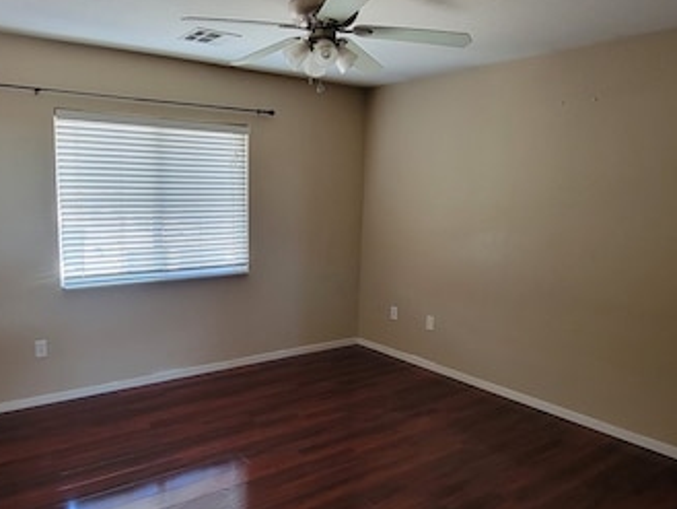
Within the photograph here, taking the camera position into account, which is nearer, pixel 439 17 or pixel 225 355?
pixel 439 17

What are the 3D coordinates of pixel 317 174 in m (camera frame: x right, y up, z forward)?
(-0.20, 0.68, 4.41)

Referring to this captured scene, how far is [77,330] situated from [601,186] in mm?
3413

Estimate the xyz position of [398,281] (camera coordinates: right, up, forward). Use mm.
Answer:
(477, -228, 4575)

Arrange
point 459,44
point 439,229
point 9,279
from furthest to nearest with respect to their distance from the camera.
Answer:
point 439,229 → point 9,279 → point 459,44

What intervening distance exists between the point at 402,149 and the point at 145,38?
2.27 metres

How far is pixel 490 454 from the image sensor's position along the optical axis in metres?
3.02

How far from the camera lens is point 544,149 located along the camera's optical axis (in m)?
3.57

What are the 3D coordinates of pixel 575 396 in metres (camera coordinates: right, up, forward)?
(1.47, -0.90, 3.57)

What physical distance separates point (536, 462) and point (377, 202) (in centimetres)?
243

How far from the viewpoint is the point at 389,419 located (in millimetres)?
3368

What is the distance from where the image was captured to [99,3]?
2329mm

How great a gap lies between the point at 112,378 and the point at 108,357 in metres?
0.16

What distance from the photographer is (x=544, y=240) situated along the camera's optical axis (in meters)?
3.63

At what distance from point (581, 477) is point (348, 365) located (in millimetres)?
1876

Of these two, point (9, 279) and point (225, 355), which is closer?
point (9, 279)

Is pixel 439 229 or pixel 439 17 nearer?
pixel 439 17

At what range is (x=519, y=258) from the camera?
3762 mm

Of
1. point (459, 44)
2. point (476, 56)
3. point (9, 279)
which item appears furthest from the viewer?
point (476, 56)

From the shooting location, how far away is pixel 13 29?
2.70 meters

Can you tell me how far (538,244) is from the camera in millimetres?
3663

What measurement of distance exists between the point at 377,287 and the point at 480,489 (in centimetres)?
228

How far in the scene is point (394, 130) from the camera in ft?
14.7
